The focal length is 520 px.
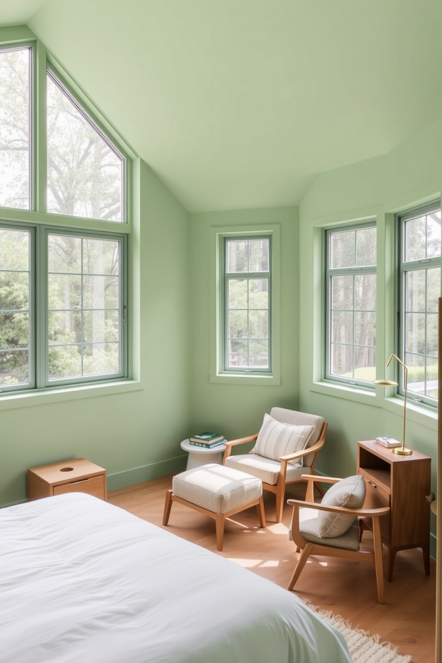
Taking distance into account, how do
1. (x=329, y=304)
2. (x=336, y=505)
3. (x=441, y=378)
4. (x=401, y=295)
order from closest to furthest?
(x=441, y=378) < (x=336, y=505) < (x=401, y=295) < (x=329, y=304)

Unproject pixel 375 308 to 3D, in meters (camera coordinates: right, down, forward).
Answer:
(1.32, -0.20, 4.46)

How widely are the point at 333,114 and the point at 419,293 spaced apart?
154cm

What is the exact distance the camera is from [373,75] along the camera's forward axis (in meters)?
3.54

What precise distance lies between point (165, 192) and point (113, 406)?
2.22 metres

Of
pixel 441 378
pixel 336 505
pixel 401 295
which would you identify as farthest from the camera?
pixel 401 295

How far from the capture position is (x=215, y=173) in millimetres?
5066

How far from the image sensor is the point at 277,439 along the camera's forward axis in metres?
4.63

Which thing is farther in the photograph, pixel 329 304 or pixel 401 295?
pixel 329 304

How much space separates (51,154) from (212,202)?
163cm

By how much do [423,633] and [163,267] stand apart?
378 centimetres

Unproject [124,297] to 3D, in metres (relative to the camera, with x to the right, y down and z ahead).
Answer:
(-0.95, -0.33, 5.18)

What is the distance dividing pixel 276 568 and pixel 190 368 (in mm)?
2554

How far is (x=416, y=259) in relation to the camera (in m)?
4.00

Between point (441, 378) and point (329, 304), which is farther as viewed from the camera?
point (329, 304)

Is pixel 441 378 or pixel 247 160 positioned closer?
pixel 441 378

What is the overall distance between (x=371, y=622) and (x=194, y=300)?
11.6 ft

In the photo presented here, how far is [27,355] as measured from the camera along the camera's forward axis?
452 centimetres

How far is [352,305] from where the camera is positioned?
477 centimetres

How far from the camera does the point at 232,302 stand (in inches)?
220

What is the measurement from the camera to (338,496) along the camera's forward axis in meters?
3.14

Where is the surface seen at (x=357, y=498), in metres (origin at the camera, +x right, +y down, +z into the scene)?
(0.81, 0.99, 3.10)

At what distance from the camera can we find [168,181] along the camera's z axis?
5.28 metres
